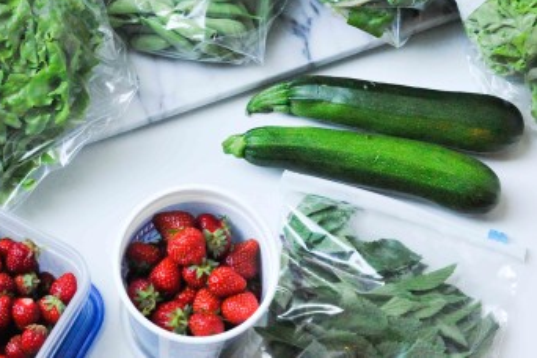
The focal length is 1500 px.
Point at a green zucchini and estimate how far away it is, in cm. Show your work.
Position in the image: (374, 162)
Edge pixels: (230, 137), (500, 187)
Size in the image = sqrt((500 - 230)^2 + (187 - 137)^2) = 275 px
True size ≈ 20.5 cm
Depth = focal length * true size / size in the image = 1500 * 20.5 / 275 = 111.8 cm
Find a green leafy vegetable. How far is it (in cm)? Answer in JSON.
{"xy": [2, 71], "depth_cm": 111.1}
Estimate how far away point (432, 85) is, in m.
1.181
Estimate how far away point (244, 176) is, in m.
1.163
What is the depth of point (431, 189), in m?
1.111
